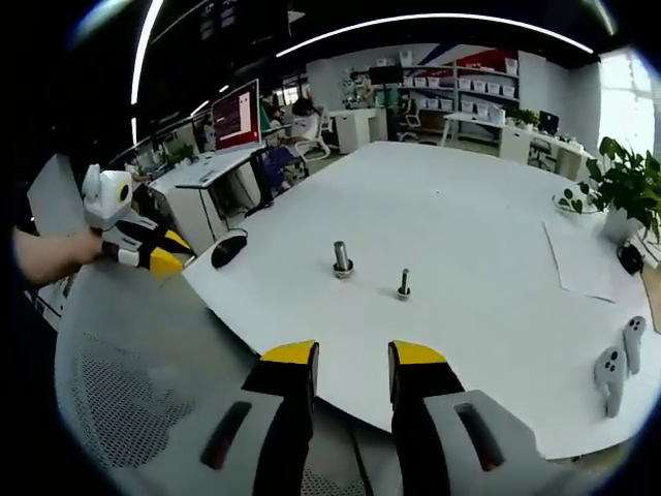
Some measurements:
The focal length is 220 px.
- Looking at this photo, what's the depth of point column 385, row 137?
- 3.83 meters.
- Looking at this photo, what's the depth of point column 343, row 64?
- 4.26 meters.
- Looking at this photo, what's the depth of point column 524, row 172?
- 0.69 meters.
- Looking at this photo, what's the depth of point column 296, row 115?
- 2.22 meters.
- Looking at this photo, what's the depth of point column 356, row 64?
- 4.18 meters.
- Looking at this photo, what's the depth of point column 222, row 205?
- 2.33 meters.
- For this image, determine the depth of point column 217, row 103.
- 0.66 meters.
